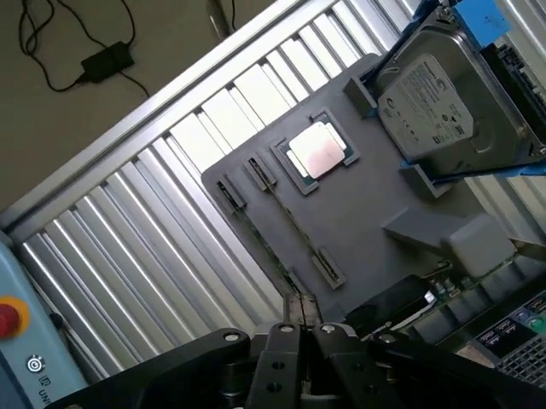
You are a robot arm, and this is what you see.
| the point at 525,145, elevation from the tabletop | 0.15 m |
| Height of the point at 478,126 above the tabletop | 0.13 m |
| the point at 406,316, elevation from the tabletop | 0.08 m |
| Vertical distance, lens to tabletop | 0.33 m |
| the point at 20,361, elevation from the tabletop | 0.04 m |
